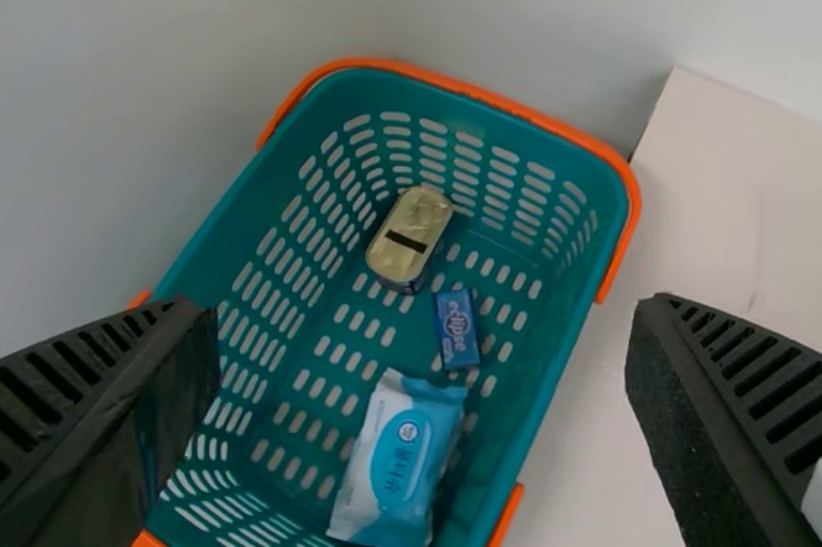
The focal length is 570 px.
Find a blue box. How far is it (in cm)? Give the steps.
Position in the image: (455, 329)
Endpoints: (450, 290), (461, 367)
Apparent span = sqrt((461 - 450)^2 + (367 - 290)^2) = 78 px
Actual span: about 7.6 cm
Distance from the camera = focal length * actual span / apparent span = 570 * 7.6 / 78 = 55.5 cm
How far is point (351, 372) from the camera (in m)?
0.551
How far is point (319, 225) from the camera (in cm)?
50.6
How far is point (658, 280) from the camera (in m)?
0.442
